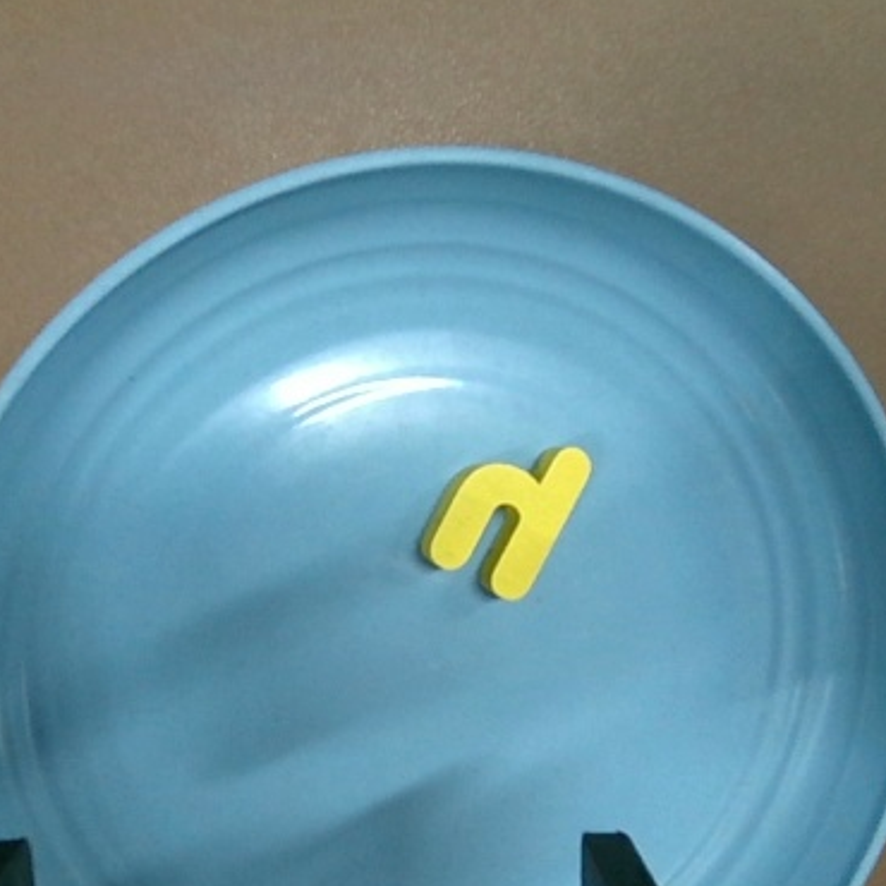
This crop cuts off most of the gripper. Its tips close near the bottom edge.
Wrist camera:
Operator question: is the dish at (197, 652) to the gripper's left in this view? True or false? true
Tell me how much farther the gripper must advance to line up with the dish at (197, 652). 1 inch
